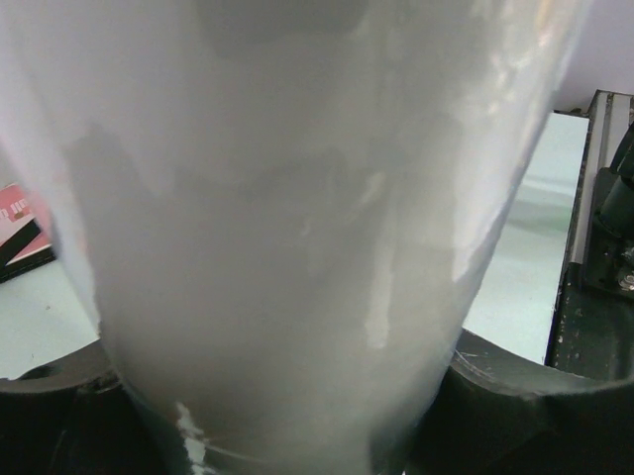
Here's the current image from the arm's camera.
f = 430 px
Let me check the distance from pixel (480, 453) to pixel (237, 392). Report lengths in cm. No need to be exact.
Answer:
4
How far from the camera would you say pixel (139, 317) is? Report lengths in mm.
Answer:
61
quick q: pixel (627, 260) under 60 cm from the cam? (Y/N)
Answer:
Y
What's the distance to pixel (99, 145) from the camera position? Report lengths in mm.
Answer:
49
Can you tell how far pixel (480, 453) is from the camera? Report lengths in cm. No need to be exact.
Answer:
7
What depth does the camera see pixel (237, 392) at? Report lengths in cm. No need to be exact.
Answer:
6
